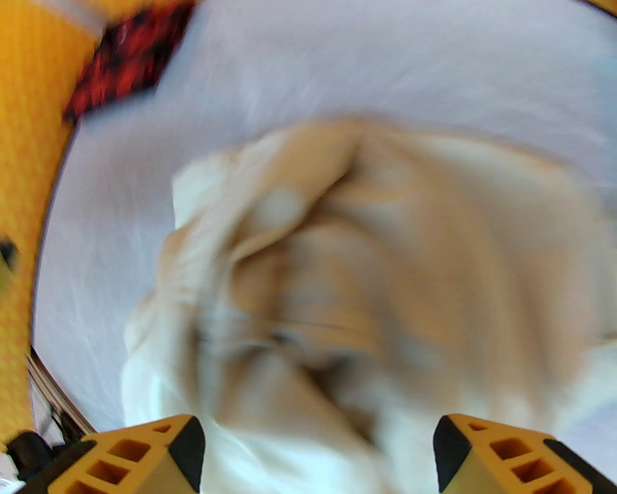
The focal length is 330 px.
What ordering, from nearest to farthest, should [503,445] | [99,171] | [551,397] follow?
[503,445]
[551,397]
[99,171]

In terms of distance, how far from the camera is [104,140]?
0.391 meters

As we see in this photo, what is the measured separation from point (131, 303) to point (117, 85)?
316 mm

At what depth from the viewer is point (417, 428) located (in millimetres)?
176

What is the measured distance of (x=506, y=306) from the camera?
18.0 cm

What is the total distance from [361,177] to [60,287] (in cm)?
47.5

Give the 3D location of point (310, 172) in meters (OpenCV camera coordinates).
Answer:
(0.001, -0.058, 0.203)

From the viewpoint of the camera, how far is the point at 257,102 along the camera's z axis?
28.1 centimetres

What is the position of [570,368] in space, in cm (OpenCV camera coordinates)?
(17.9, 7.3, 15.4)

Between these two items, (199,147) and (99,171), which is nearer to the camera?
(199,147)

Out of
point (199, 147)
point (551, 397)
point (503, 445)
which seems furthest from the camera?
point (199, 147)

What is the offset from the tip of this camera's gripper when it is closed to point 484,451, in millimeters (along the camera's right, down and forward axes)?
(42, -1, -28)

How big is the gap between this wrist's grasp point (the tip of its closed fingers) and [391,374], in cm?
10.8

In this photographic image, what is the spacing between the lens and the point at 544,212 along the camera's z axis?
0.178m

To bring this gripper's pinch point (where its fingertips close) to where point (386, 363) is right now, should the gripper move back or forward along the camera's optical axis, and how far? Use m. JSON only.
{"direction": "forward", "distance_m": 0.097}

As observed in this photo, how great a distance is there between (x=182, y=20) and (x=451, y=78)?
407 millimetres

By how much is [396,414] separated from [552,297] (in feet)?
0.428

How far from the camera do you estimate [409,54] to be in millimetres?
232

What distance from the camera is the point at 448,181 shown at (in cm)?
20.8

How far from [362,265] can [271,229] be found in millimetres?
60

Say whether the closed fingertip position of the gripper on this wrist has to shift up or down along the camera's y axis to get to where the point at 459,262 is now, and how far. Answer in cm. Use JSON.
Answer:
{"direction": "up", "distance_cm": 4.9}

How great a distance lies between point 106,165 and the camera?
373 millimetres

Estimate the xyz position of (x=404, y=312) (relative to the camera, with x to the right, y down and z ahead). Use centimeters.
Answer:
(5.9, 3.1, 19.3)

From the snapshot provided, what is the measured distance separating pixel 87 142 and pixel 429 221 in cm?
54.2

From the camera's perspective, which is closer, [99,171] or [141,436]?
[141,436]

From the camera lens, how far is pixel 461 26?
21.5 cm

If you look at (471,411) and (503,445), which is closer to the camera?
(503,445)
